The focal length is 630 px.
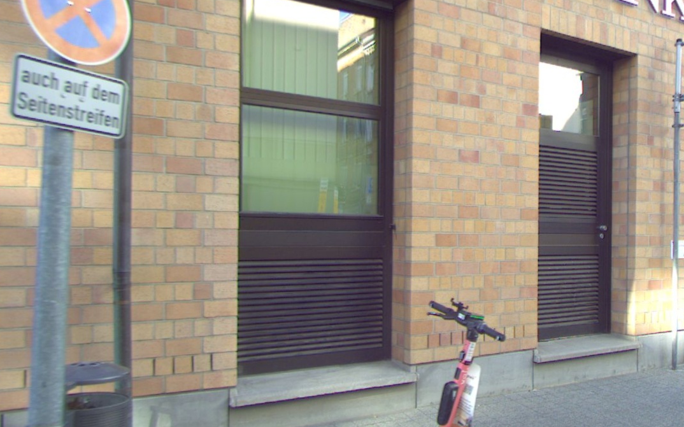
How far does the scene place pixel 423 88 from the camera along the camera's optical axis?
559cm

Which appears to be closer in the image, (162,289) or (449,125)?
(162,289)

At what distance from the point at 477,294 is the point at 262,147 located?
234 cm

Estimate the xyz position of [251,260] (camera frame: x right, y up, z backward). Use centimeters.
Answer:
(-71, -37, -528)

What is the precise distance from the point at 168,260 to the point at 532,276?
12.4 ft

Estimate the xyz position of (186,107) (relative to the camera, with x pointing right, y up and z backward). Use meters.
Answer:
(-1.07, 0.72, -4.75)

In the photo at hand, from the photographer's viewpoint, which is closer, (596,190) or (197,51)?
(197,51)

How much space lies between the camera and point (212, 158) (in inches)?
190

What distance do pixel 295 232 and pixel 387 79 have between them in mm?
1584

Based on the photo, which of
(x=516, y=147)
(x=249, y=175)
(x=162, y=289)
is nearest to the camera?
(x=162, y=289)

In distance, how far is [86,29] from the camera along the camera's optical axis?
267cm

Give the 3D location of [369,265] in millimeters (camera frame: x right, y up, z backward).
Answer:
(262, -452, -5759)

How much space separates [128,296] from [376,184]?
228cm

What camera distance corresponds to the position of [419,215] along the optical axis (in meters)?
5.53

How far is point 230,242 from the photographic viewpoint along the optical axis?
5.19 m

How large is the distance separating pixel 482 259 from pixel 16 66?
14.1 feet

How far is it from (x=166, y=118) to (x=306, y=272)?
1.67 meters

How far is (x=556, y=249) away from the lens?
674 centimetres

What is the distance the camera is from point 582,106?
7.47 meters

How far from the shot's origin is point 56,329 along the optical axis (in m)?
4.47

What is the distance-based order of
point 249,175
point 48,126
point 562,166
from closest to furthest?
point 48,126 → point 249,175 → point 562,166

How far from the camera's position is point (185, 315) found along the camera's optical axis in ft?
15.5

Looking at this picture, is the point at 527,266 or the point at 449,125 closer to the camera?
the point at 449,125
